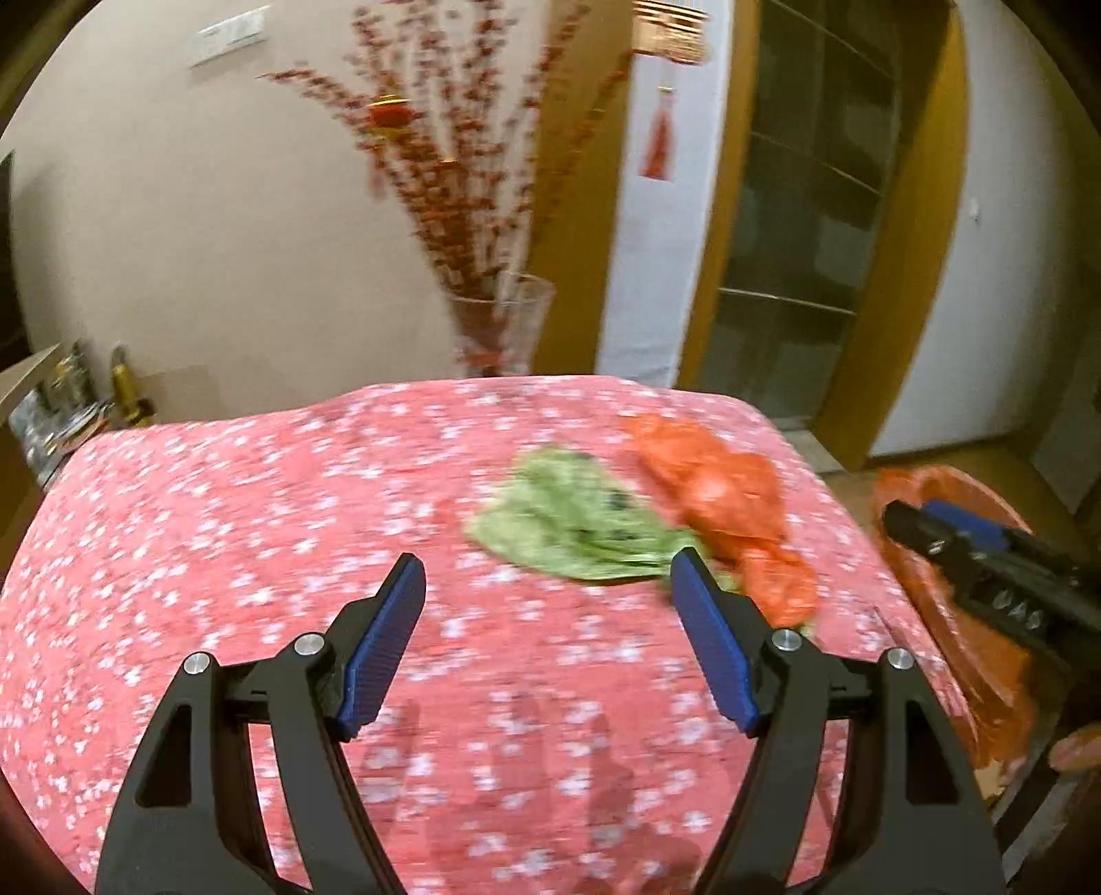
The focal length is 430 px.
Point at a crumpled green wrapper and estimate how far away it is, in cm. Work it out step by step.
Location: (572, 522)
Edge pixels: (507, 477), (637, 580)
Span in pixels = sqrt((637 - 507)**2 + (580 - 477)**2) = 166 px
True span ~ 9.1 cm
Depth = focal length * true span / span in pixels = 430 * 9.1 / 166 = 23.6 cm
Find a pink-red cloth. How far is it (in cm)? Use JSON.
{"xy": [276, 522], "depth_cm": 21.1}
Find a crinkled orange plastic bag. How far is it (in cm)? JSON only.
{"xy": [717, 487], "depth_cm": 21.5}
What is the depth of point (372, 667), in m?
0.07
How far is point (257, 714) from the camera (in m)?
0.06
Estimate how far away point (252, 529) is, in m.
0.20
